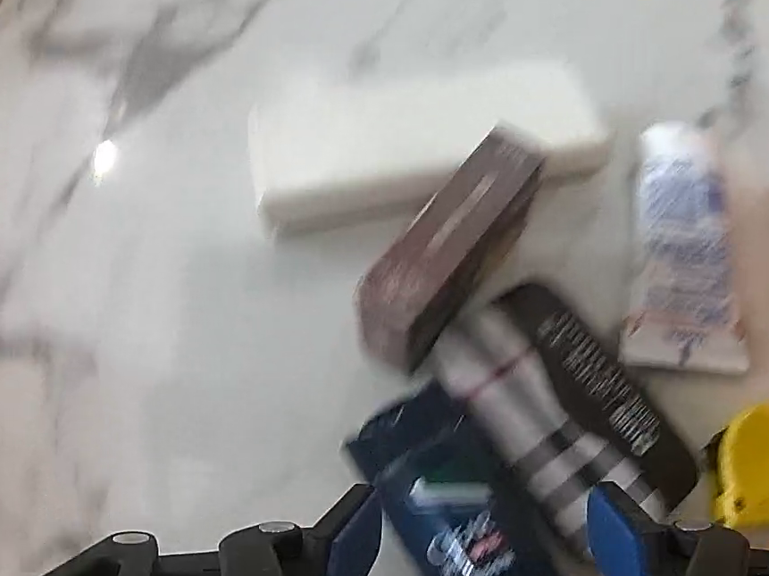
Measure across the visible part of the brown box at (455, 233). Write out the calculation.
Real size ≈ 10.4 cm
Edge pixels: (368, 353), (527, 137)
Size in pixels = √((527 − 368)² + (353 − 137)²) = 268 px
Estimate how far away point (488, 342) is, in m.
0.254
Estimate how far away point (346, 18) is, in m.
0.349
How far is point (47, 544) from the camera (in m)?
0.225
